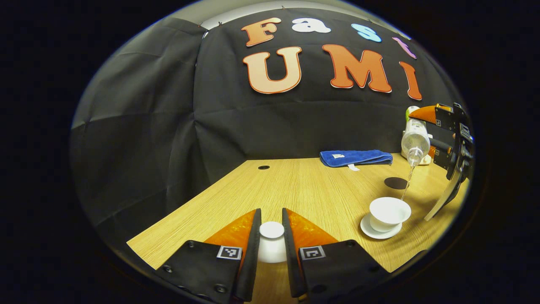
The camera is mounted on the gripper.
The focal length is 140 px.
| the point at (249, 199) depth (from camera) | 35.6 cm |
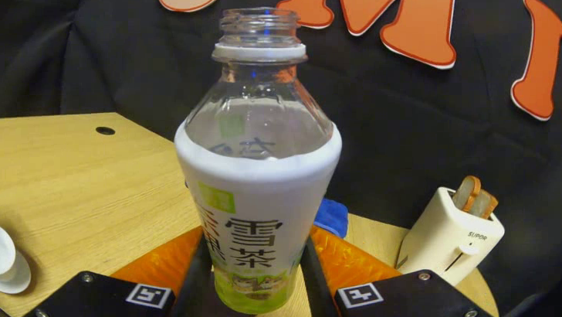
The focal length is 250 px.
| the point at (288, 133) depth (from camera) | 7.1 cm |
